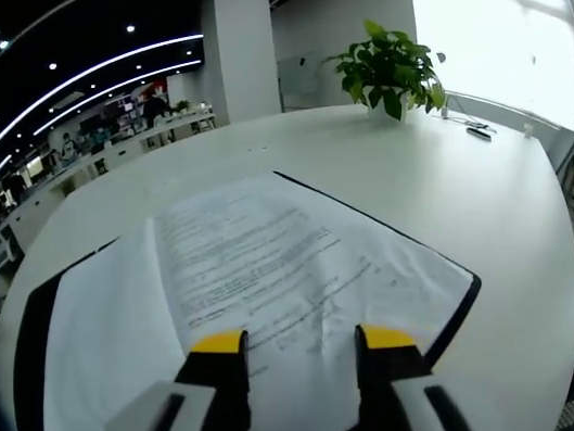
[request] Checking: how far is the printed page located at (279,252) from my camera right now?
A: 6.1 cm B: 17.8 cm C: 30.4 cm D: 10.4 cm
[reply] B
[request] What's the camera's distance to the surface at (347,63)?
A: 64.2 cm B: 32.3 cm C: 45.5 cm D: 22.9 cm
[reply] A
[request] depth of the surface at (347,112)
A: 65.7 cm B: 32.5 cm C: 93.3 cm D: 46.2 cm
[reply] C
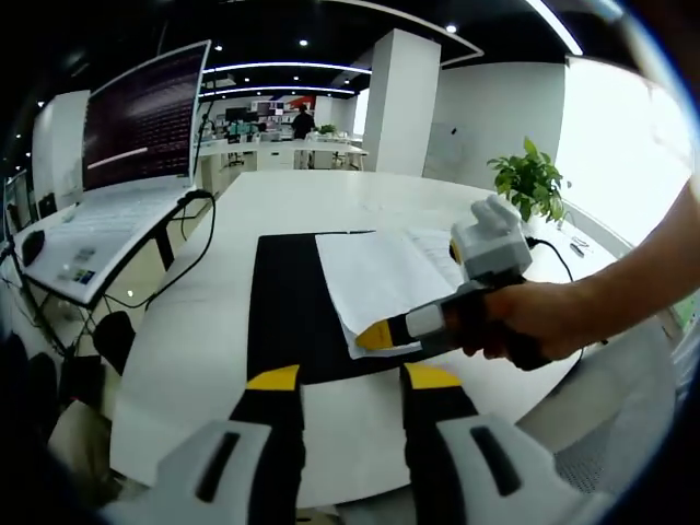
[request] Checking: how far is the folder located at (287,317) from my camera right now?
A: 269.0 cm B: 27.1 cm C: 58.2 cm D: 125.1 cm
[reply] B
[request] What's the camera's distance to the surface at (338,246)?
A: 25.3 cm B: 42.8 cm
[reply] B
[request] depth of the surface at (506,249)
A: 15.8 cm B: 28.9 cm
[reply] A
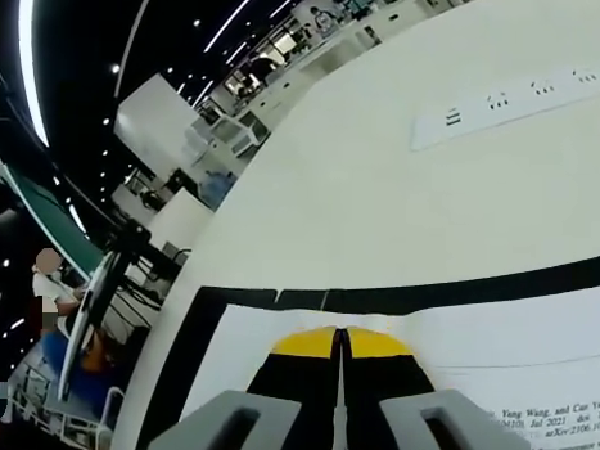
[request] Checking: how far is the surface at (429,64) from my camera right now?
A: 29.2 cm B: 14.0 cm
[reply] A
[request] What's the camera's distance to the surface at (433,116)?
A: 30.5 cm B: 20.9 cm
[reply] B
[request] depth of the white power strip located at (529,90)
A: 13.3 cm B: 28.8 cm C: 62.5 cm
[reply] A
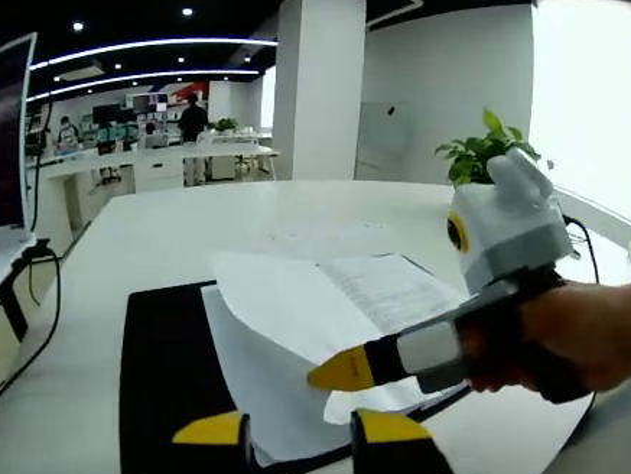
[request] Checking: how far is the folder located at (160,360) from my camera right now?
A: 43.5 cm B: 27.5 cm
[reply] B
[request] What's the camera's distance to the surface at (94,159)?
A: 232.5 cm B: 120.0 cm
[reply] A
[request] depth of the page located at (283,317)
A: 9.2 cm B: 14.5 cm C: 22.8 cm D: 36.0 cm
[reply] D
